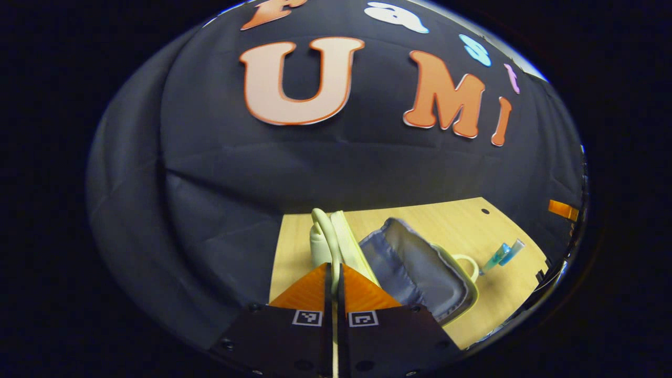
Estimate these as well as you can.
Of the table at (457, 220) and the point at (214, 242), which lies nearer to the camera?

the point at (214, 242)

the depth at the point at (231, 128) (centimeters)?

38.5 centimeters

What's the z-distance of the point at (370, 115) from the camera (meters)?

0.436 meters

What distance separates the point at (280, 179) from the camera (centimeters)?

53.1 centimeters

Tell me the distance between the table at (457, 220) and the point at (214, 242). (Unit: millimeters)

1018 millimeters

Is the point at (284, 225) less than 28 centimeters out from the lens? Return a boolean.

false

